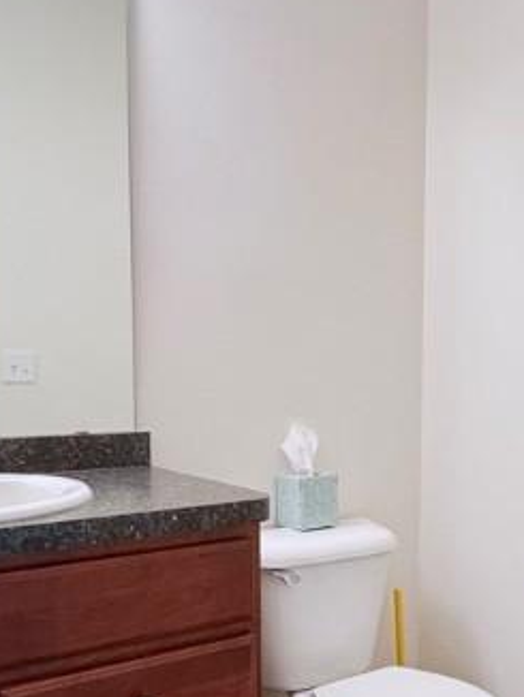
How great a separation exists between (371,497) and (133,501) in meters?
0.99

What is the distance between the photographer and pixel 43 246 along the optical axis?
1.63m

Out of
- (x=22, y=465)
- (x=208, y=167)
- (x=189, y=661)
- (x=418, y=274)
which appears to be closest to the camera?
(x=189, y=661)

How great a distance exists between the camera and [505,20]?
2.01m

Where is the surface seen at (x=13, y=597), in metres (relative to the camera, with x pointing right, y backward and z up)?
(-0.33, -1.03, -0.34)

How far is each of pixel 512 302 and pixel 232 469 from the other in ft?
2.64

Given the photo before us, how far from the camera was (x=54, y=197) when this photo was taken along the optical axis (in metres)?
1.65

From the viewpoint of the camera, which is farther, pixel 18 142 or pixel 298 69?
pixel 298 69

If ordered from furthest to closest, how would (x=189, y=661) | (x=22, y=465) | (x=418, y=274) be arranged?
(x=418, y=274) → (x=22, y=465) → (x=189, y=661)

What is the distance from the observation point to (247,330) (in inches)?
74.6

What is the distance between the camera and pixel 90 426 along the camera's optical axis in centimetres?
165

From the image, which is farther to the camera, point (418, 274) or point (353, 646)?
point (418, 274)

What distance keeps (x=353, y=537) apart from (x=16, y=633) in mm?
853

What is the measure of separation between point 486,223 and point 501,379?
1.30 ft

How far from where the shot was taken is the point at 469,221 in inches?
82.3

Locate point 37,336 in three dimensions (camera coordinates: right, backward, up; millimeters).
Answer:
(-450, -1616, 14)

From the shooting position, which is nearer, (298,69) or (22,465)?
(22,465)

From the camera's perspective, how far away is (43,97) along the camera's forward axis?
165 cm

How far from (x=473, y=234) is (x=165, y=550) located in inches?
50.9

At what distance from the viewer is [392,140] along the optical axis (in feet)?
7.07

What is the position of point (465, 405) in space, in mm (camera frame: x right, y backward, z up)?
(540, -2074, -159)

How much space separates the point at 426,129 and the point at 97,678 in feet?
5.54

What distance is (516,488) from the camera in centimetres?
192
